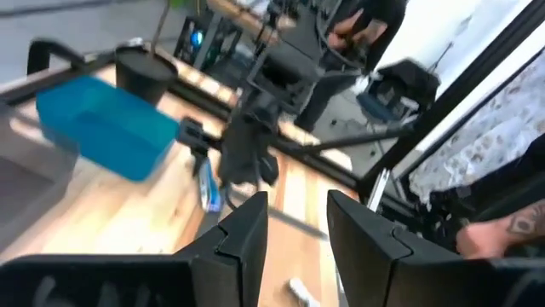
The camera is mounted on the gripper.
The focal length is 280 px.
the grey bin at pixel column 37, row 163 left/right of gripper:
Left
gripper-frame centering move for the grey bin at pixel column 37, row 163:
Left: 13.5 inches / down: 3.3 inches
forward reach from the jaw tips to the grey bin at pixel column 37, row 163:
10.1 inches
